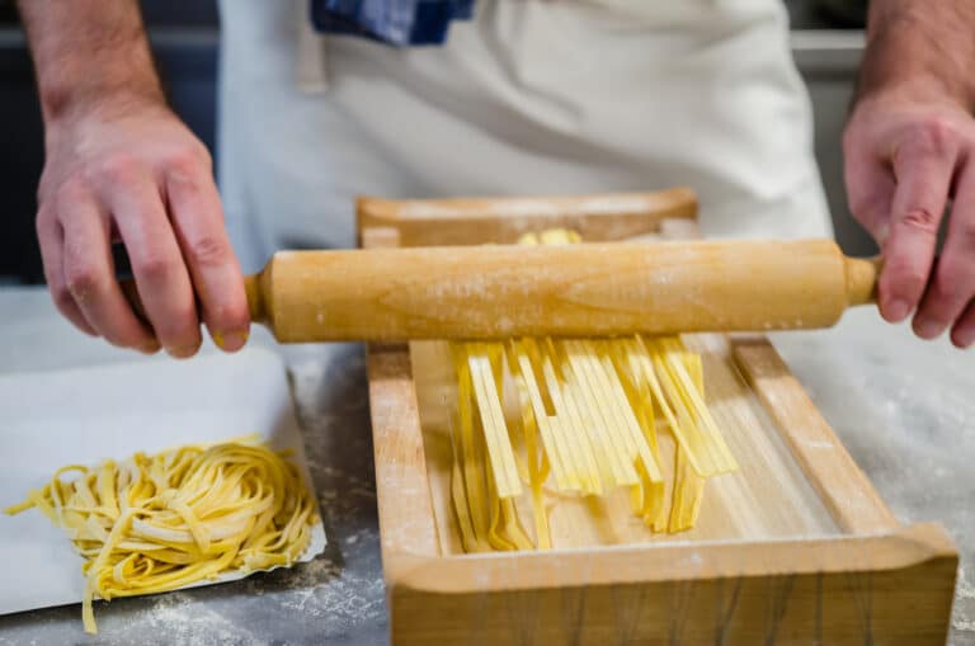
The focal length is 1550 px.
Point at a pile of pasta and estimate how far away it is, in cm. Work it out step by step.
Location: (578, 430)
Edges: (453, 446), (710, 415)
Size in pixels = √((710 - 453)² + (446 - 415)²) = 259 px
Real size ≈ 12.2 cm
Distance from the camera = focal length × real size / size in pixels = 1550 × 12.2 / 259 = 73.0 cm
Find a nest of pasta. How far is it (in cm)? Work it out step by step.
Location: (179, 517)
Edges: (6, 512), (314, 501)
Size in pixels = √((314 - 6)² + (512 - 501)²) = 308 px
Real size ≈ 14.8 cm
Distance from the camera = focal length × real size / size in pixels = 1550 × 14.8 / 308 = 74.5 cm
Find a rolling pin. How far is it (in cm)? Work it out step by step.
Location: (555, 291)
Edges: (128, 296), (875, 281)
Size in pixels = √((875 - 128)² + (296 - 281)²) = 747 px
Real size ≈ 37.7 cm
Distance from the camera = focal length × real size / size in pixels = 1550 × 37.7 / 747 = 78.2 cm
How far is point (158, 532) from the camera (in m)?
0.726
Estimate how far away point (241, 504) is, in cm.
74.8
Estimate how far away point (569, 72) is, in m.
1.013
